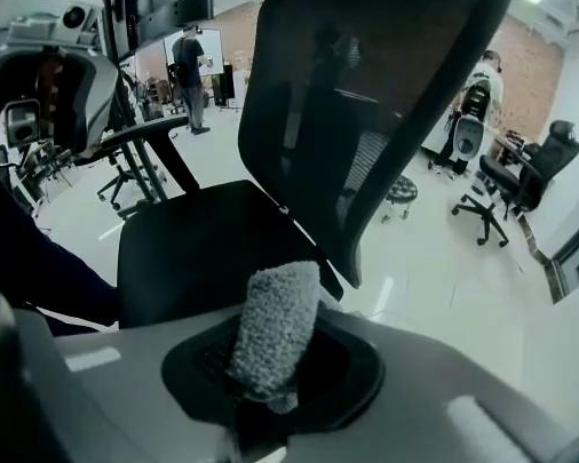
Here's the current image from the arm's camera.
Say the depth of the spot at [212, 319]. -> Maybe 8 centimeters.
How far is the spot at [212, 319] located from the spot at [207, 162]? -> 186 centimeters or so.
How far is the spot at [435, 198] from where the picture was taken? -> I'd say 137 centimeters.
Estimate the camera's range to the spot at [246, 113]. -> Around 38 centimeters.
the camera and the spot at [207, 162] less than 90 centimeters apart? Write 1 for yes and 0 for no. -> 0
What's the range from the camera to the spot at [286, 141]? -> Depth: 30 centimeters.
